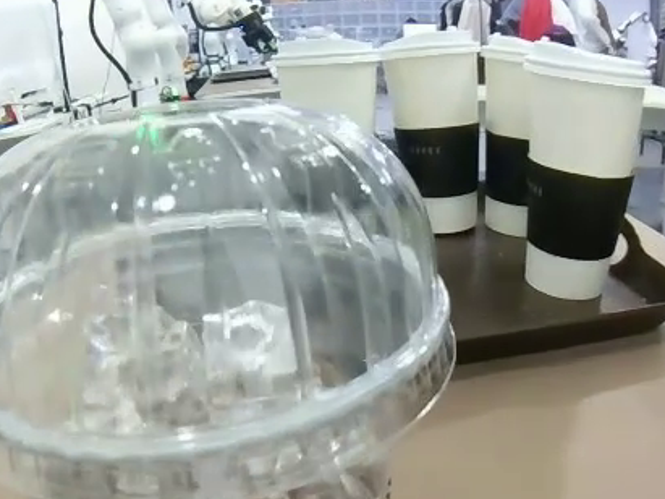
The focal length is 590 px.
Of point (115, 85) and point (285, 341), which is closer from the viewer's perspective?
point (285, 341)

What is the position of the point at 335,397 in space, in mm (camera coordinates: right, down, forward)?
(1, 21, 83)

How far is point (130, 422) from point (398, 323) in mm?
44

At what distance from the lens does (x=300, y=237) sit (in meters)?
0.09

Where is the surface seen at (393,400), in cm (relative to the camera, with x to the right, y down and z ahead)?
(1.0, 2.3, 8.8)

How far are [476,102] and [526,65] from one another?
122 mm

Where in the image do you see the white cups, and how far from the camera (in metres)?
(571, 167), 0.354 metres

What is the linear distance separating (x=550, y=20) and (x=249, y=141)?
225.76 inches

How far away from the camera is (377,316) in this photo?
0.09 meters

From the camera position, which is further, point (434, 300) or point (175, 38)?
point (175, 38)

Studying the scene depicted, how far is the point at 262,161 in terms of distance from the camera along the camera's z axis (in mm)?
92

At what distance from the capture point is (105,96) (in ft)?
7.39

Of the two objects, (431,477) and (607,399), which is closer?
(431,477)

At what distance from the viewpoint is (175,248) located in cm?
8.4

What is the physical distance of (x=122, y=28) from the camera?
1923 millimetres

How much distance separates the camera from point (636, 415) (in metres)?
0.28

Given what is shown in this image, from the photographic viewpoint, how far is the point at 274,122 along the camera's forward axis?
97mm

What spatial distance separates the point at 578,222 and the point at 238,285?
333 millimetres
